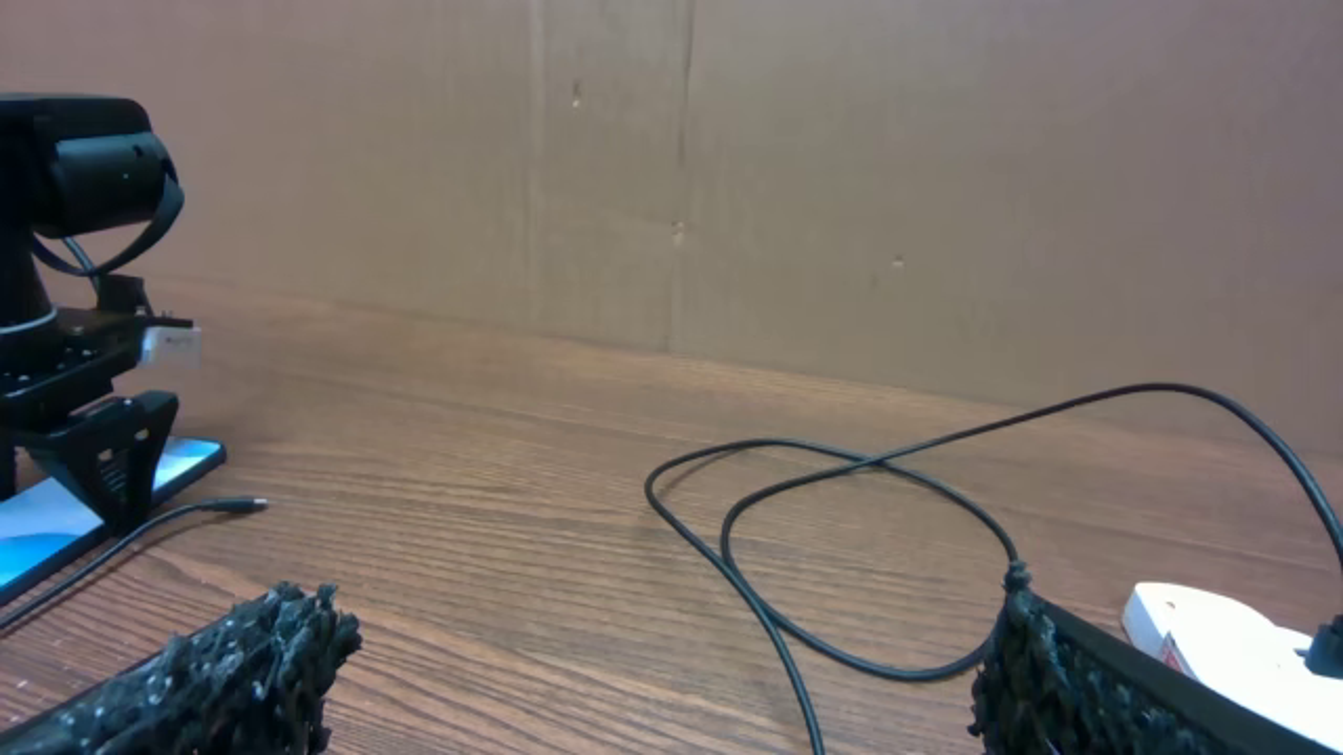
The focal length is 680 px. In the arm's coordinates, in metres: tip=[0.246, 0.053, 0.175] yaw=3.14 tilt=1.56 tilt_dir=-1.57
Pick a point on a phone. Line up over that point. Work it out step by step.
Phone: pixel (53, 531)
Where the gripper would land: below the image
Offset right in the image ≈ -0.324 m
Offset up in the image ≈ 0.220 m
Image right, in the arm's axes = (cos(yaw), sin(yaw)) = (cos(3.14), sin(3.14)) = (-1.000, 0.002)
Image up, in the arm's axes = (-sin(yaw), cos(yaw)) = (-0.002, -1.000)
Move = offset right × image right + offset up × image up = -0.324 × (-1.000, 0.002) + 0.220 × (-0.002, -1.000) = (0.324, -0.221) m
Target = tip + move = (0.246, 0.053) + (0.324, -0.221) = (0.570, -0.168) m
Length of the move = √(0.324² + (-0.221)²) = 0.392 m
Already lined up (within 0.02 m)? 0.392 ≥ 0.02, so no
